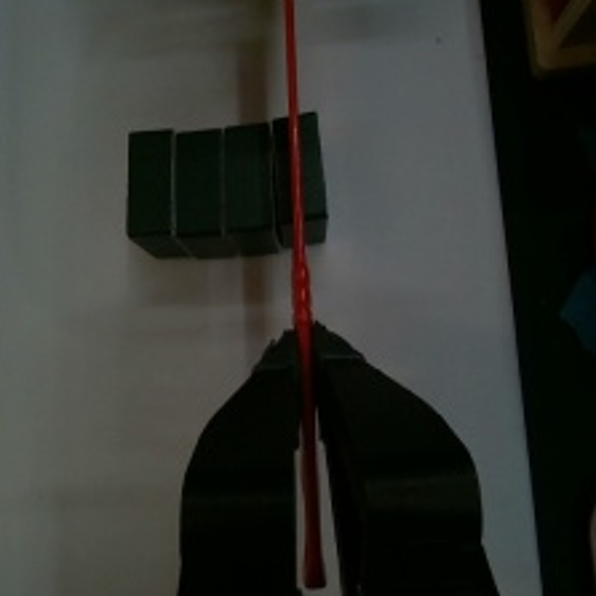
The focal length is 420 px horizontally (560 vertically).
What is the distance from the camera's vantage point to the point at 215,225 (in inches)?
7.30

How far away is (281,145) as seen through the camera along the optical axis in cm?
19.1

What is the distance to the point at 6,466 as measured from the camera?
0.210 m

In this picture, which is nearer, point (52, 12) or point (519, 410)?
point (519, 410)

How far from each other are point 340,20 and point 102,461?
217 mm

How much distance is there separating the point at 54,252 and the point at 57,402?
60mm

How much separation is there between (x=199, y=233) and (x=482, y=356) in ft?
0.473

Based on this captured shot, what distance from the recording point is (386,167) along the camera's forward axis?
221 mm

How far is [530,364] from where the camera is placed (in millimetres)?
206

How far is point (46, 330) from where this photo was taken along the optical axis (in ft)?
0.713

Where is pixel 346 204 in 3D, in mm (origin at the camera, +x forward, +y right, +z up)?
(219, 25, 36)

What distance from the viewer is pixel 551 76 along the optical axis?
22.1 cm

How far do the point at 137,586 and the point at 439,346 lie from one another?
6.87 inches

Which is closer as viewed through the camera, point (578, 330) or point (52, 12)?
point (578, 330)

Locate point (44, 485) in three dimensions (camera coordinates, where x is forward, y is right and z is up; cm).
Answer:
(20.8, -13.1, -7.2)

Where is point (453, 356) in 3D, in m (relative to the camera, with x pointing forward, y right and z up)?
(0.209, 0.077, -0.022)

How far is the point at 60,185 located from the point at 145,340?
8.3cm

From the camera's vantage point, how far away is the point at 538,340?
0.208 meters

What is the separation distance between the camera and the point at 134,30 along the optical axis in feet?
0.773

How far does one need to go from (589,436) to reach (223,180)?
196 mm
